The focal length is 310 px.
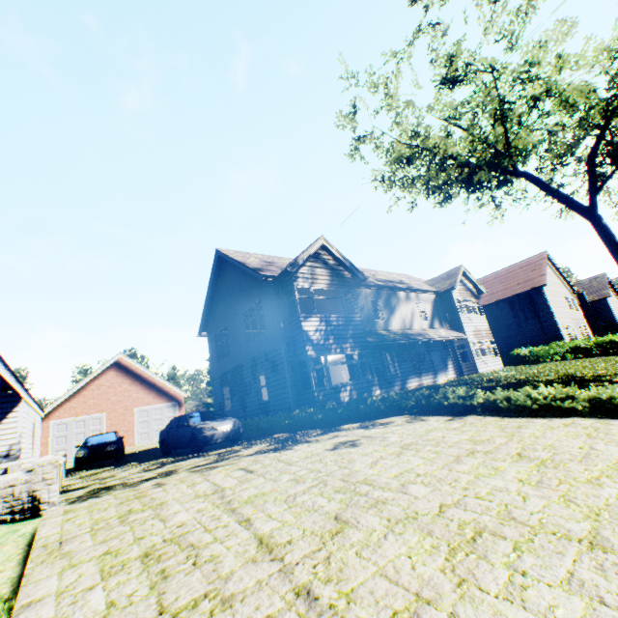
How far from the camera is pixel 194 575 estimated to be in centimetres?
312

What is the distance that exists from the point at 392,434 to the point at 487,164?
14.5 m

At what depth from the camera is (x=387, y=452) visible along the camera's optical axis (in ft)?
21.5

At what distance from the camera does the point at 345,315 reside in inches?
650

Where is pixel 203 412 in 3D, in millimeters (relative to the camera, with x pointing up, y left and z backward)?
(-4648, 4734, -13836)

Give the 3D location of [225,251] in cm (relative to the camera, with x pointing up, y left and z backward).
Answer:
(376, 547, -2023)

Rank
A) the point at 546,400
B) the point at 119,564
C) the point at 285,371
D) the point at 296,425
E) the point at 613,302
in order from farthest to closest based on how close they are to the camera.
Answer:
the point at 613,302, the point at 285,371, the point at 296,425, the point at 546,400, the point at 119,564

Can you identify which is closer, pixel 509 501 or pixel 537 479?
pixel 509 501

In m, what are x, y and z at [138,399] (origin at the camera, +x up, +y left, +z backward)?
(-7.81, 14.74, -26.72)

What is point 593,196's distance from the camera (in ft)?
49.1

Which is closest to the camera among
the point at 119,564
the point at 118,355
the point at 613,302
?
the point at 119,564

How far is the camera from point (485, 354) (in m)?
25.0

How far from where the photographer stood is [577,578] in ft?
7.91

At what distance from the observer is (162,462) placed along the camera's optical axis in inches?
445

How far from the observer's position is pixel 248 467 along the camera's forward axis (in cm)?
682

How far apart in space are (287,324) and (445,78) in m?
13.4

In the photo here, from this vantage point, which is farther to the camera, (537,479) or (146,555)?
(537,479)

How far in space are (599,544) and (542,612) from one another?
3.82ft

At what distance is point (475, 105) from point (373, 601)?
63.9 feet

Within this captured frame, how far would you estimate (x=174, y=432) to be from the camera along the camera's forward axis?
44.4 ft

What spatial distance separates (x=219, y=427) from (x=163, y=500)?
6.99 metres

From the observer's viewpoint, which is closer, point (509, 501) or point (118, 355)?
point (509, 501)

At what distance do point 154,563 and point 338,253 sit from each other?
49.9 ft
